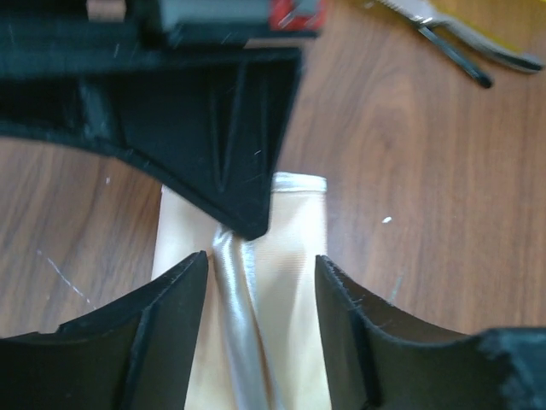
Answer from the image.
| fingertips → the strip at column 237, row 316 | 0.035 m |
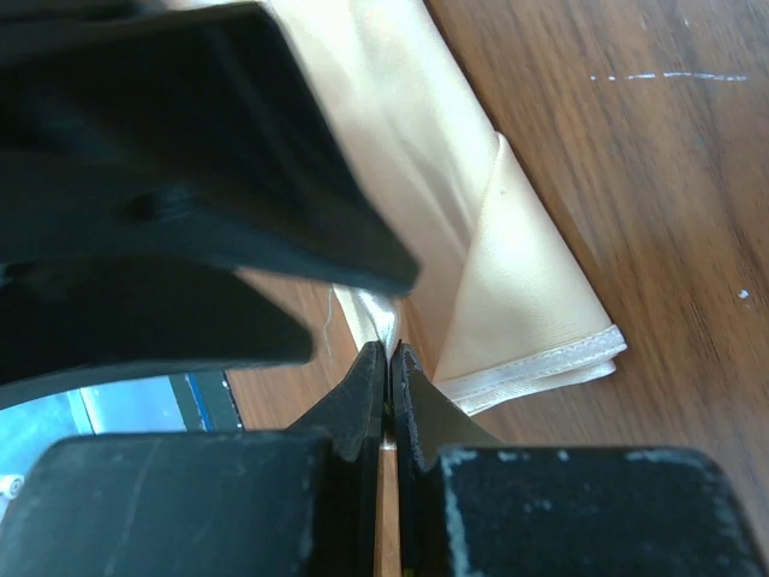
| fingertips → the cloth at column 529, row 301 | 0.051 m |
